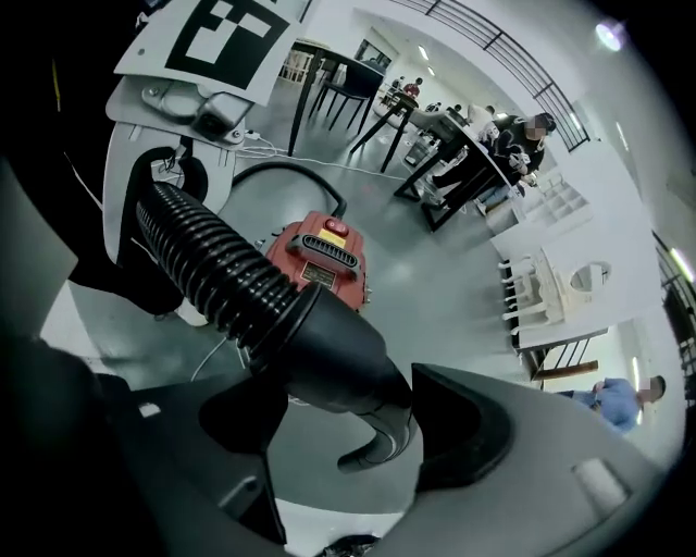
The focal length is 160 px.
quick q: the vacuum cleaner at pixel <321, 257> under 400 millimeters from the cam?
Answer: Yep
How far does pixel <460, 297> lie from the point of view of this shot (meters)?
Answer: About 1.252 meters
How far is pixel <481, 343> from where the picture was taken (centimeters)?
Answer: About 120.4 centimeters
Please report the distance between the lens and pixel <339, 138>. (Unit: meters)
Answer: About 1.351 meters
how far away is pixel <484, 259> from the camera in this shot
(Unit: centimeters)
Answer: About 183.6 centimeters
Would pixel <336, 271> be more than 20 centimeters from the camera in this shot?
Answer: Yep
